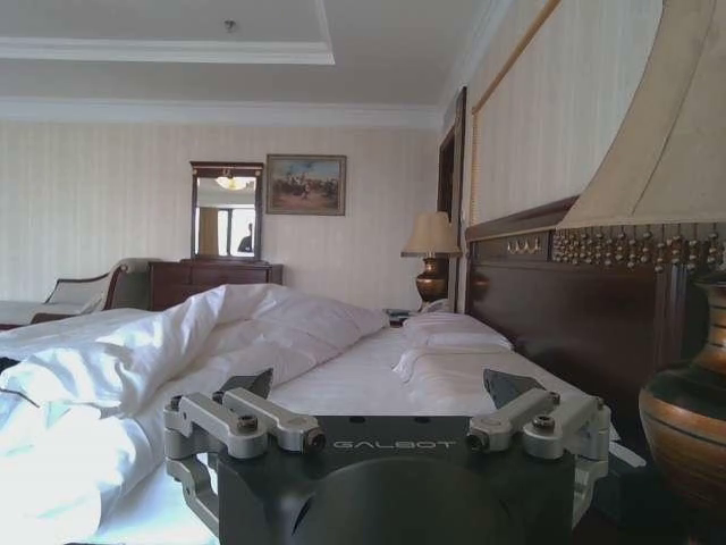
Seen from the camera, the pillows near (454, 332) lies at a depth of 1.92 metres.
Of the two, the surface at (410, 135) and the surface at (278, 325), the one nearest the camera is the surface at (278, 325).
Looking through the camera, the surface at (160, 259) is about 4.55 metres away.
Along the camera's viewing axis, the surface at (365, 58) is 3.40 metres out.
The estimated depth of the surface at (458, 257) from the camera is 3.25 metres.
